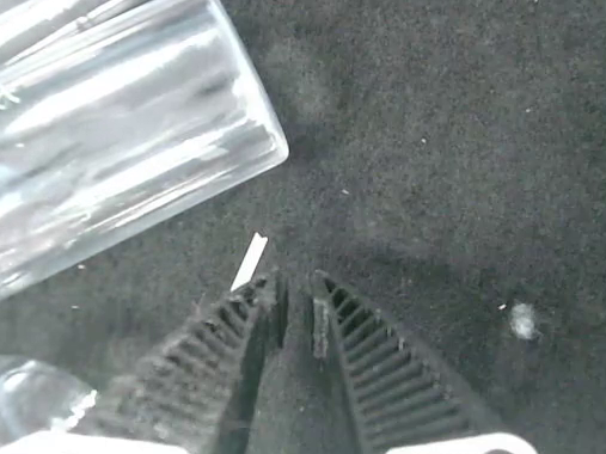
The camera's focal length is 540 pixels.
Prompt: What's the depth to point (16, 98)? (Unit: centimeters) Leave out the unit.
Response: 13.9

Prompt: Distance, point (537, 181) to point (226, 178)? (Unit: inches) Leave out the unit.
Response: 3.2

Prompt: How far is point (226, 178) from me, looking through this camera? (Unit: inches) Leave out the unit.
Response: 5.5

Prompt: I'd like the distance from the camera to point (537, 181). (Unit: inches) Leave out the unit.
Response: 5.4

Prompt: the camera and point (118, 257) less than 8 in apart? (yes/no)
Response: Yes

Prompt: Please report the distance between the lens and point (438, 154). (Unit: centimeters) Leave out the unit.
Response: 13.9

